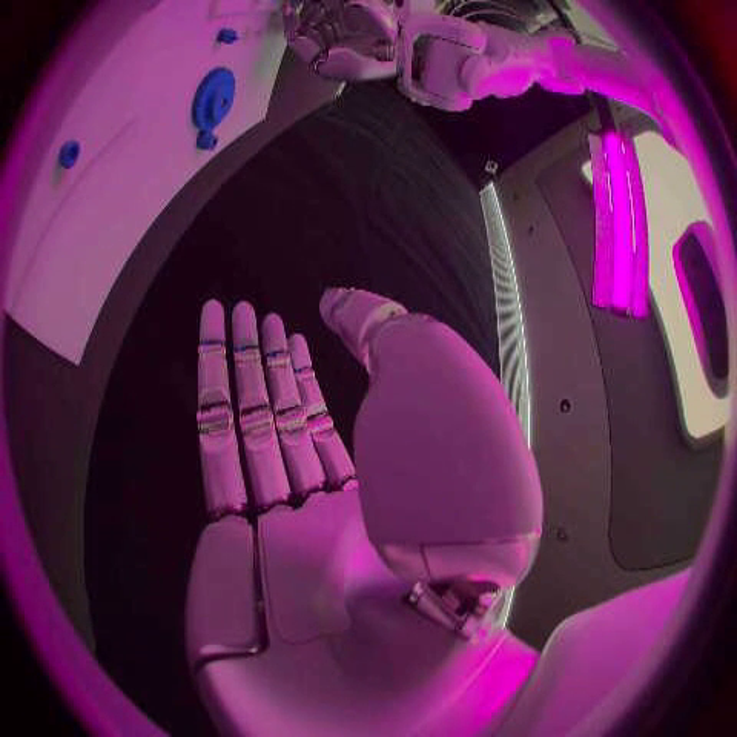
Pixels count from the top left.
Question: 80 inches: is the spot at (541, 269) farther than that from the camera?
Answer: No

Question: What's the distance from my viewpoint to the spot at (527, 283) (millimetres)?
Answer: Its depth is about 1349 millimetres.

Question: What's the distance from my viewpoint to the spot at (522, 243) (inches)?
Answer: I'd say 56.7 inches.

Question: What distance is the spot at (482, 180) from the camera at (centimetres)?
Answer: Close to 196.9 centimetres.

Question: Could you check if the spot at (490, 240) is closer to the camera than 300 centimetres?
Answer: Yes

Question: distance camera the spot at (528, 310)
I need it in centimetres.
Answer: I'd estimate 129.8 centimetres.

